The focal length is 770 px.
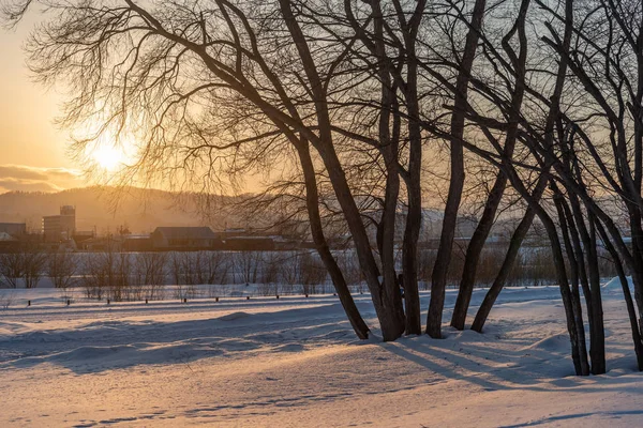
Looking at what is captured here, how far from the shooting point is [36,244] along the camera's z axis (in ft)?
222

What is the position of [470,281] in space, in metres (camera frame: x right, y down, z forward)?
(2.87, 1.31, 14.74)

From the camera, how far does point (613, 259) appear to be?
9906 millimetres

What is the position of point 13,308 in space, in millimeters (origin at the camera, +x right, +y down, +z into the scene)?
(-11396, 3508, 28406)

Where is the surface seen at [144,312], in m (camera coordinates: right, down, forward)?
(-5.94, 3.32, 25.73)

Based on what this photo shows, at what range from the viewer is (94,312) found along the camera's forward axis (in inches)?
1024

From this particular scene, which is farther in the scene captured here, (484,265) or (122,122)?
(484,265)

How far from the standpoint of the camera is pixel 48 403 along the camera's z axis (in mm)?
9375

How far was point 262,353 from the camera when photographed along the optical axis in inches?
571

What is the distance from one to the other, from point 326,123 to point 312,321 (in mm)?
9095

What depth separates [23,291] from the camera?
4141cm

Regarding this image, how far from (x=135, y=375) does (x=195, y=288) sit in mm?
31914

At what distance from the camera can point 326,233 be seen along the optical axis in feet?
54.4

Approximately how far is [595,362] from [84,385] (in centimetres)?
700

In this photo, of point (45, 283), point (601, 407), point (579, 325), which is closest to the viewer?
point (601, 407)

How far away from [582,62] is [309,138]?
178 inches

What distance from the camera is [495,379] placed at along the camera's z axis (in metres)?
9.74

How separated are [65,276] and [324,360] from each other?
148 ft

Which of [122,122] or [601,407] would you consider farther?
[122,122]

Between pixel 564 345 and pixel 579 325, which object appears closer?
pixel 579 325

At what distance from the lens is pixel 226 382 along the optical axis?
10.6m

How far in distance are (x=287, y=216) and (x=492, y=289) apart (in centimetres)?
427

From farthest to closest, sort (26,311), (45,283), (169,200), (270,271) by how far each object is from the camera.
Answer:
(45,283) → (270,271) → (26,311) → (169,200)
